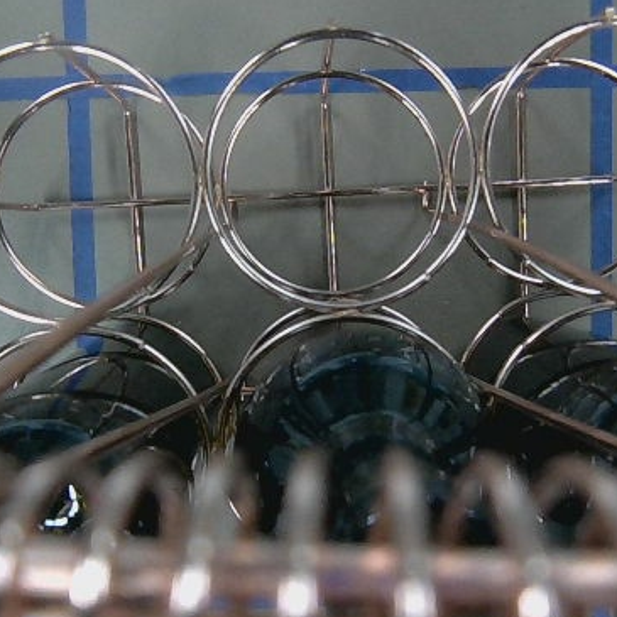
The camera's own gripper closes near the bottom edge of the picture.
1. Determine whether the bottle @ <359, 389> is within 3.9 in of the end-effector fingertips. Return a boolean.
True
